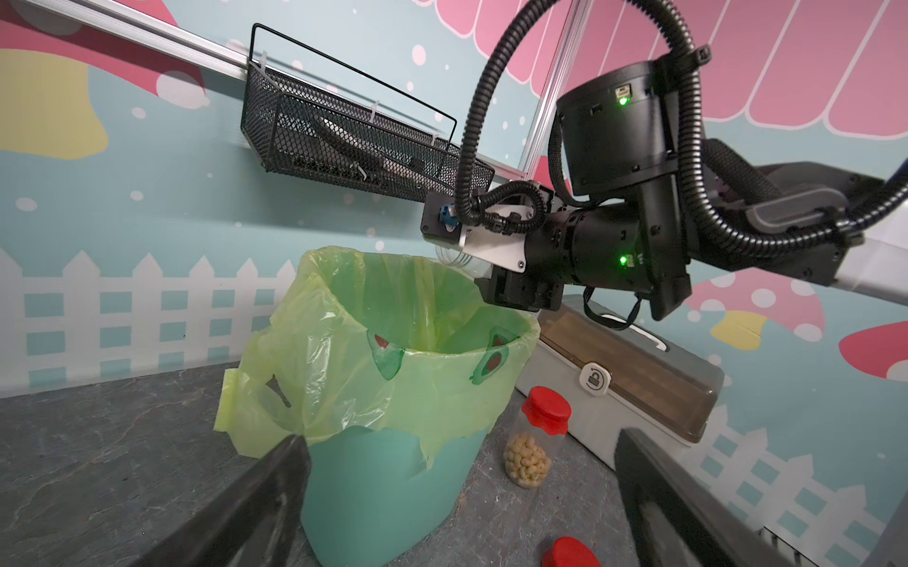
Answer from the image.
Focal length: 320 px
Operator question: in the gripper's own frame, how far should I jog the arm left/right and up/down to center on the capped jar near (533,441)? Right: 110 mm / down: 324 mm.
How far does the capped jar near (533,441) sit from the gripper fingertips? 422 mm.
